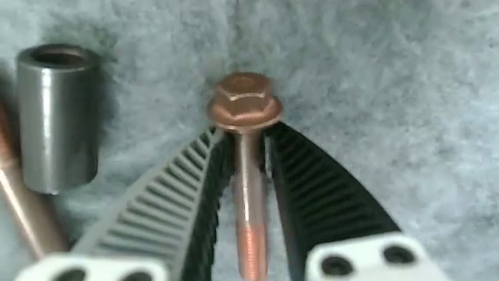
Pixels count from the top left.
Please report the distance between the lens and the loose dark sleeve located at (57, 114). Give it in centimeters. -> approx. 10.6 centimeters
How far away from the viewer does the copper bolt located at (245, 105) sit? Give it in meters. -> approx. 0.109 meters
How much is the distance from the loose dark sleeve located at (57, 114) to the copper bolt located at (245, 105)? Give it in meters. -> approx. 0.050 meters
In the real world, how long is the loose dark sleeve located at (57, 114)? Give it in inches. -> approx. 1.7 inches
